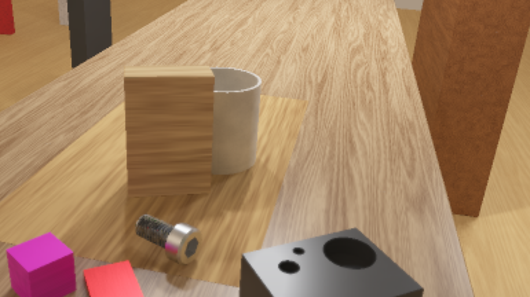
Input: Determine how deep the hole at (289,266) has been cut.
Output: 0.010 m
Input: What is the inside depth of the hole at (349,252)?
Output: 0.015 m
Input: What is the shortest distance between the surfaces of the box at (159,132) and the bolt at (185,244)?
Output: 0.064 m
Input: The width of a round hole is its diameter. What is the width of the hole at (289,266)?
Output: 0.015 m
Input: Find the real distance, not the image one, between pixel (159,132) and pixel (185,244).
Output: 0.122 m
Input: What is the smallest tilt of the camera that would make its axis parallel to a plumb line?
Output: 65°
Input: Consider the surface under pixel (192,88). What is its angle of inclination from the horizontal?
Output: 90°
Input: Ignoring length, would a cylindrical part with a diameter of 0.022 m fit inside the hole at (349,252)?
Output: yes
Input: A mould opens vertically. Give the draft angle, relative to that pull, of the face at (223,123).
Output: 0°
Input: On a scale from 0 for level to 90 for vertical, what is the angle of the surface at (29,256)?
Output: 0°
